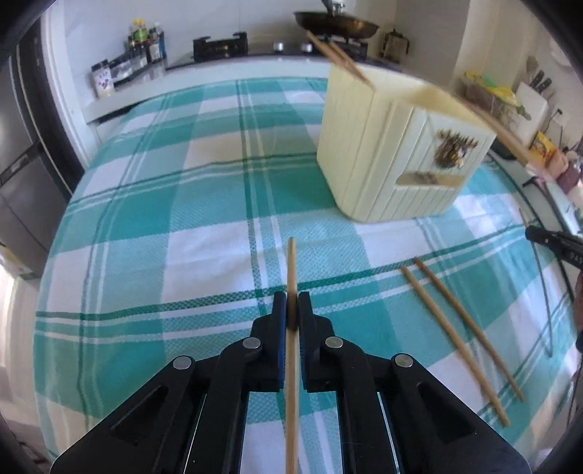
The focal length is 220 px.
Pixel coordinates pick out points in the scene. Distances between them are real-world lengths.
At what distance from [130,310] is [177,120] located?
1.104 feet

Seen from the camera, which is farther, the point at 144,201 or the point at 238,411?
the point at 144,201

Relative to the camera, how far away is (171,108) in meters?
0.362

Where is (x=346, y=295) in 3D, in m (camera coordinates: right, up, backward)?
(0.045, -0.043, -0.170)

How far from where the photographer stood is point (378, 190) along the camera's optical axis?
0.577 feet

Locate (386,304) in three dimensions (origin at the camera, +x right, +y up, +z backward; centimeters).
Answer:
(7.9, -5.1, -16.7)

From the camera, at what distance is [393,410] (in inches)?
1.91

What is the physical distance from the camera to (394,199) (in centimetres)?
18.7

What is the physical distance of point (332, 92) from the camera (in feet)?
0.594

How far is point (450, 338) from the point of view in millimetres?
147

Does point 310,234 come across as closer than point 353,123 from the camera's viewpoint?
No

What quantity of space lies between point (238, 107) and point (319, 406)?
0.440m

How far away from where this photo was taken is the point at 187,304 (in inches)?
6.13

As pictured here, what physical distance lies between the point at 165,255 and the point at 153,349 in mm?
83

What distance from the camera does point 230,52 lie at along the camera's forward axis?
1.654 ft

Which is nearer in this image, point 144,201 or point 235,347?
point 235,347

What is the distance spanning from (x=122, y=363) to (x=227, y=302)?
106 mm

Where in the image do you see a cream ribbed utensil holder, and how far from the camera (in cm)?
(393, 146), 13.9 cm

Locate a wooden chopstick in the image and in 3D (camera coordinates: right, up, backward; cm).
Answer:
[292, 266], at (0.2, -1.7, -14.8)
